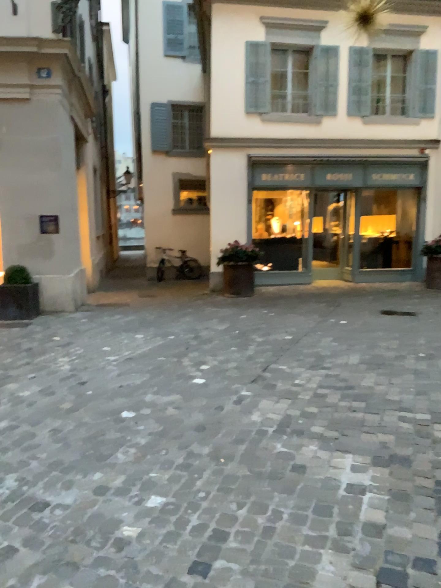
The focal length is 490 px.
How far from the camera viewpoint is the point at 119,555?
6.64 ft

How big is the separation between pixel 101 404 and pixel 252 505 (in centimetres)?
166

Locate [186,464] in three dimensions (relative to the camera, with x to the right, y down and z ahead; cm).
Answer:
(-19, 99, 275)

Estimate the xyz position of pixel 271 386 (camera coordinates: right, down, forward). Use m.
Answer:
(0.42, 0.80, 4.00)

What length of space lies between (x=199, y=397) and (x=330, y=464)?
130 centimetres

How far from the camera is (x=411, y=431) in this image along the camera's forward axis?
3068mm

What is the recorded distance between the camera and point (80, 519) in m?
2.27

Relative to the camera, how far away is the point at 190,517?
2.27 metres

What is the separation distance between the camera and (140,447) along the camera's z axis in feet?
9.66

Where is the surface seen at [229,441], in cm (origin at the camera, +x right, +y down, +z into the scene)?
(6, 94, 302)

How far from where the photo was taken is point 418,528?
217 cm

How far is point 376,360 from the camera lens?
15.1 feet

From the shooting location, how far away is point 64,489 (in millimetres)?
2512

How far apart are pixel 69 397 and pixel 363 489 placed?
7.55ft

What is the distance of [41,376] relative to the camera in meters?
4.28

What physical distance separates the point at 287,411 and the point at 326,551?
145 centimetres
